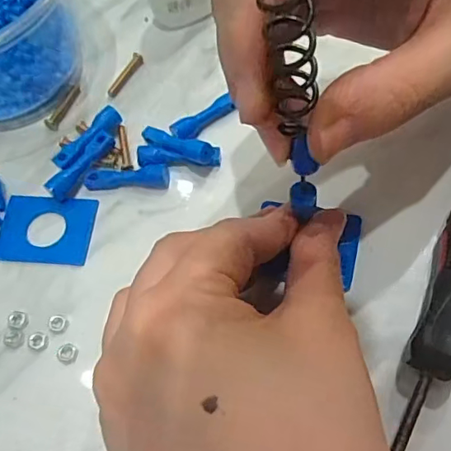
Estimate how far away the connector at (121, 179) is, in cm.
23.0
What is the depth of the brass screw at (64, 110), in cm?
24.8
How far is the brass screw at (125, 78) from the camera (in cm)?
25.4
